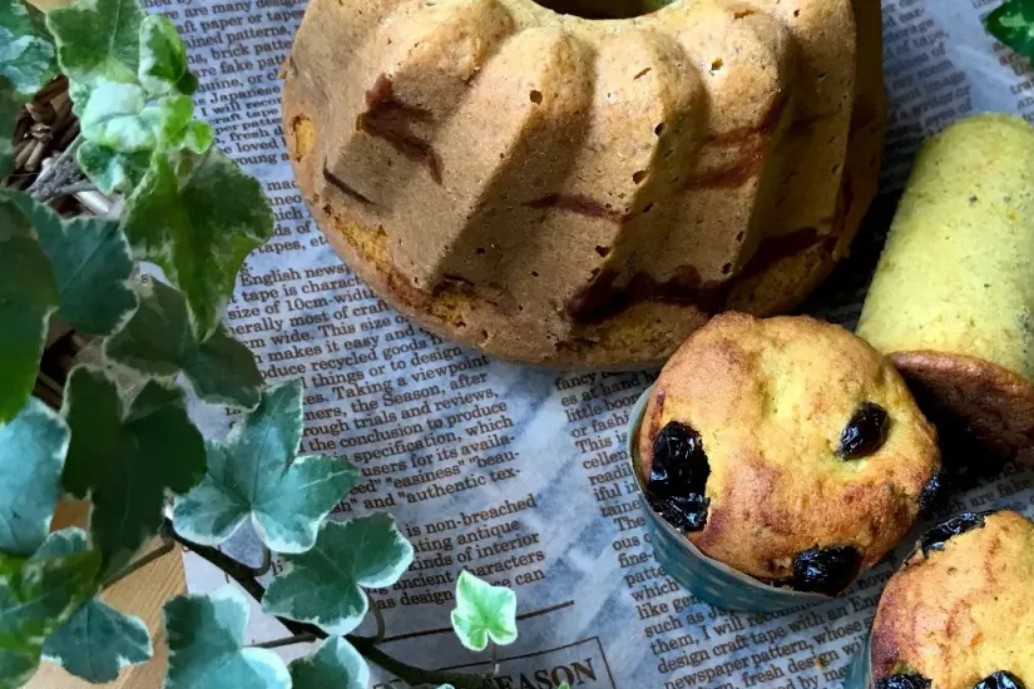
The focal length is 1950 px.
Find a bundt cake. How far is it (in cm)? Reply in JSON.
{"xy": [588, 50], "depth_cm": 47.6}
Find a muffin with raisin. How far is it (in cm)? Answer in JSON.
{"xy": [1020, 663], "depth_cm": 45.3}
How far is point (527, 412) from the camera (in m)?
0.535
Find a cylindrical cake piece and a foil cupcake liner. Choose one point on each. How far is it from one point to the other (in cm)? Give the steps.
Cylindrical cake piece: at (975, 281), depth ≈ 51.2 cm
Foil cupcake liner: at (699, 564), depth ≈ 48.4 cm
Offset across the image ≈ 10.3 cm
Depth offset = 51.2 - 48.4 = 2.8 cm
Total distance = √(offset across the image² + depth offset²) = √(10.3² + 2.8²) = 10.7 cm
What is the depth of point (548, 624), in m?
0.502
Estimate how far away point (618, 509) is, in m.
0.522
